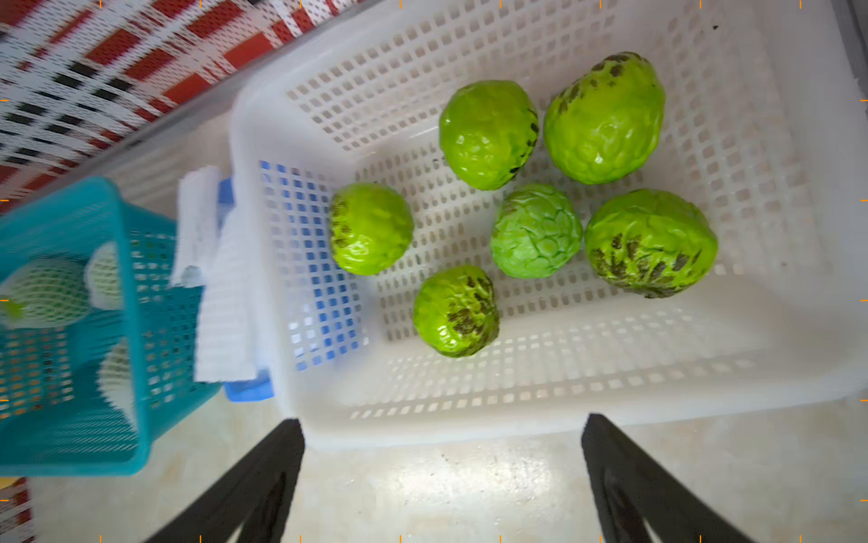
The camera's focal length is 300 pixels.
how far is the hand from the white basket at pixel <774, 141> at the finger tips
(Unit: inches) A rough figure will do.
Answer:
9 inches
